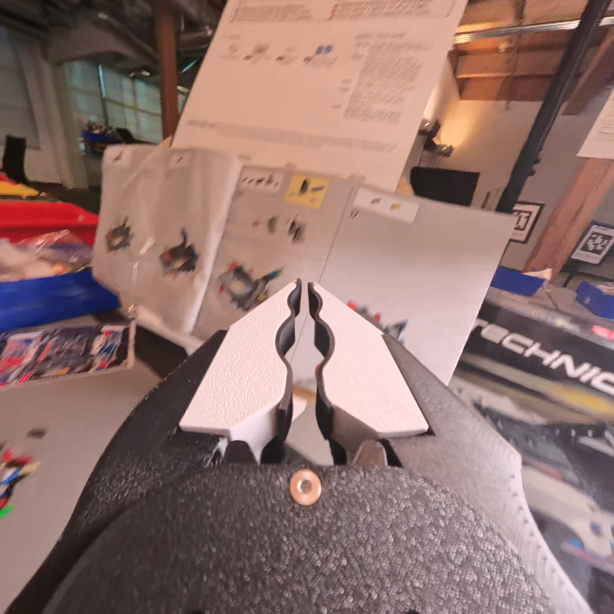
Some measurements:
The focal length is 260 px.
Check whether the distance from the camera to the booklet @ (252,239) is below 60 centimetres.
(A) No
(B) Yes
B
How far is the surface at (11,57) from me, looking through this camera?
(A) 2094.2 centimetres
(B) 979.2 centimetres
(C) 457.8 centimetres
C
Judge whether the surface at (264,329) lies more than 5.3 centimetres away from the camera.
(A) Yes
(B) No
A
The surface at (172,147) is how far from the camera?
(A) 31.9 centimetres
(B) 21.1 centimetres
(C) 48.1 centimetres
A
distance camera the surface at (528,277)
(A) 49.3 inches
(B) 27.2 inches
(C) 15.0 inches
A
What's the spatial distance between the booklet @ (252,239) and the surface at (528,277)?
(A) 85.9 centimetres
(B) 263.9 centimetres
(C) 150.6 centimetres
C
